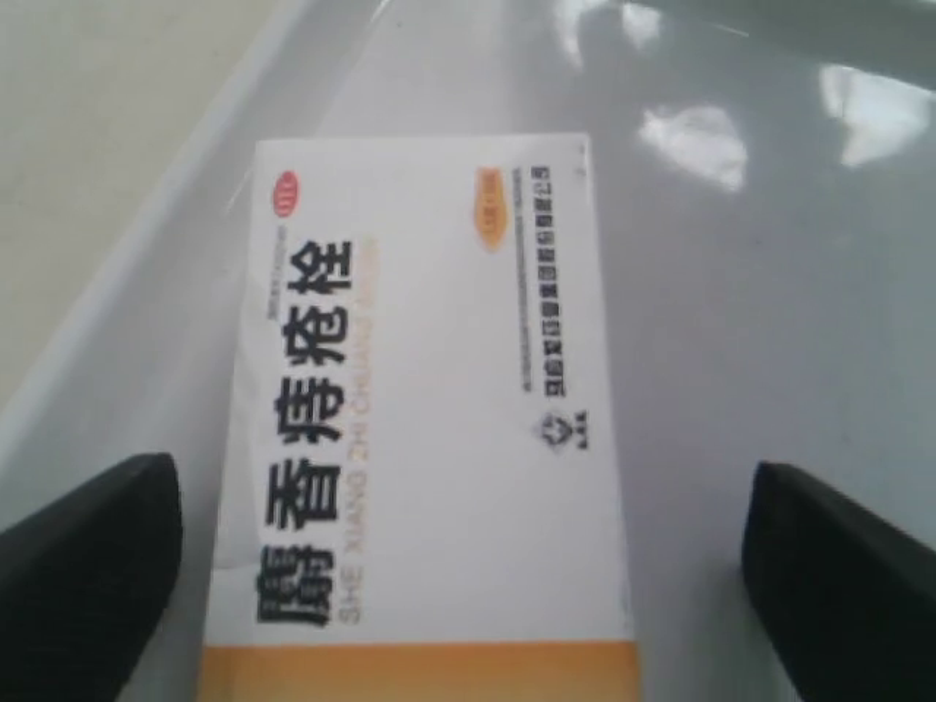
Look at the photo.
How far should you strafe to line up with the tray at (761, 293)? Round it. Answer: Something like 6 centimetres to the right.
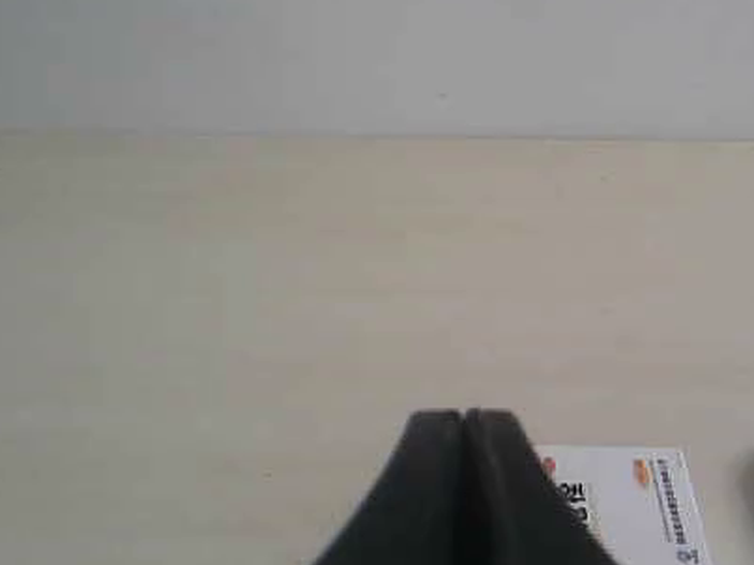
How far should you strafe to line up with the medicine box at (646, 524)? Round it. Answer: Something like 7 centimetres to the right.
